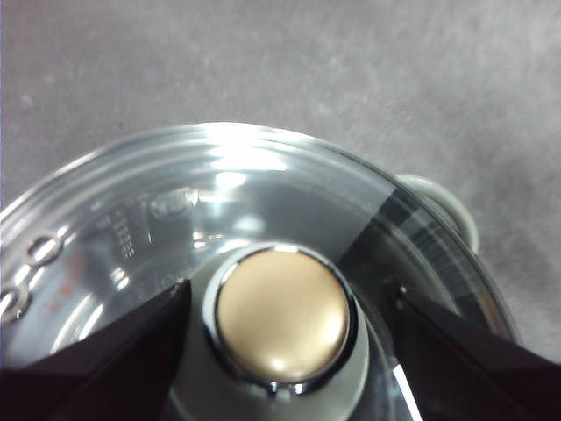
Operator: Quick one: is the lid at pixel [129, 221] leftward of the tool tip?
Robot: yes
Operator: Depth of the lid at pixel [129, 221] from the viewer in m? Digits only.
Robot: 0.19
